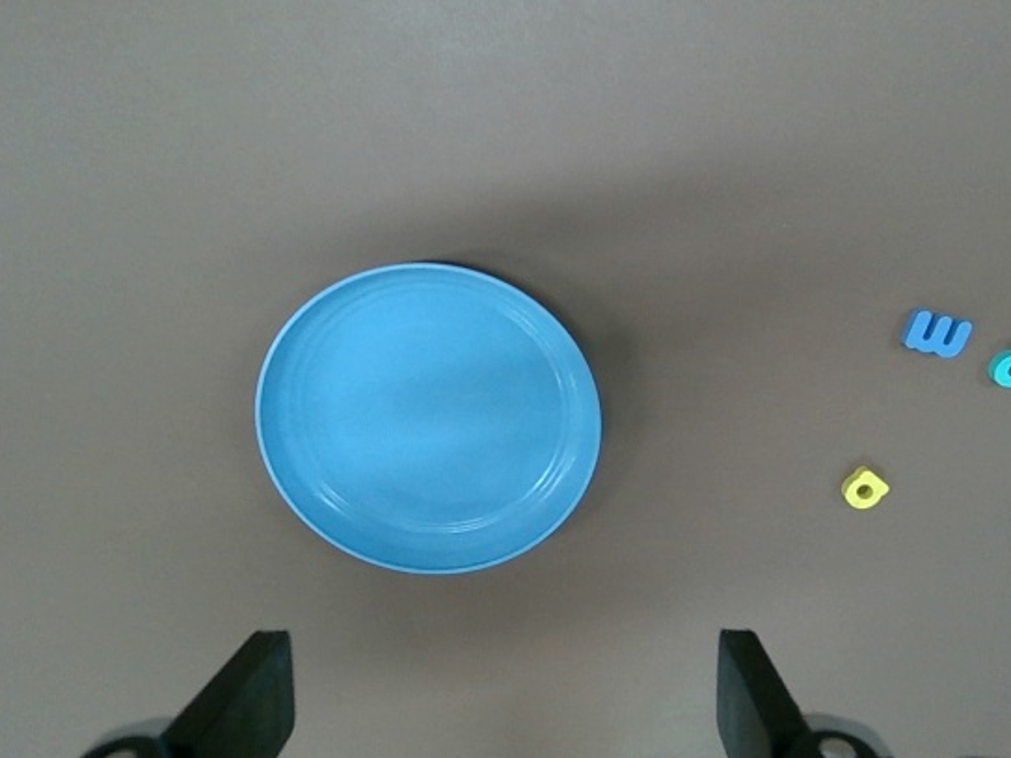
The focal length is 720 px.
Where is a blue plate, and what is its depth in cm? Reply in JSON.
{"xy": [429, 410], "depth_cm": 43.1}
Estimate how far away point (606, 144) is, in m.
0.385
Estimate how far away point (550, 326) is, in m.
0.400
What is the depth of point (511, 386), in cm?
42.6
